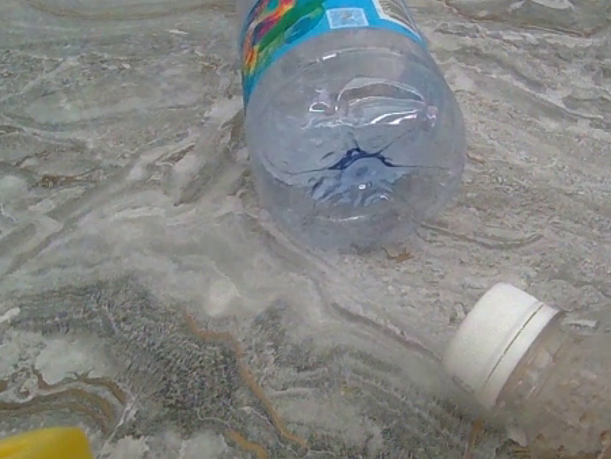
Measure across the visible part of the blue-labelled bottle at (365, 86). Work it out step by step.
Physical span ≈ 6.6 cm
Opposite edges: (244, 96), (444, 81)
Apparent span = sqrt((444 - 244)^2 + (96 - 81)^2) = 201 px
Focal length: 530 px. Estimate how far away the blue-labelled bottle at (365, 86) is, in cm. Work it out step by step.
Distance = focal length * physical span / apparent span = 530 * 6.6 / 201 = 17.4 cm
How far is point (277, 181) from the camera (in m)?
0.175
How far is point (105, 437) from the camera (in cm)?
15.6
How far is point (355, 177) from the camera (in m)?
0.172
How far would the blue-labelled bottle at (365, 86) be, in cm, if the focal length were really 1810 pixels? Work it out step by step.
Distance = focal length * physical span / apparent span = 1810 * 6.6 / 201 = 59.4 cm
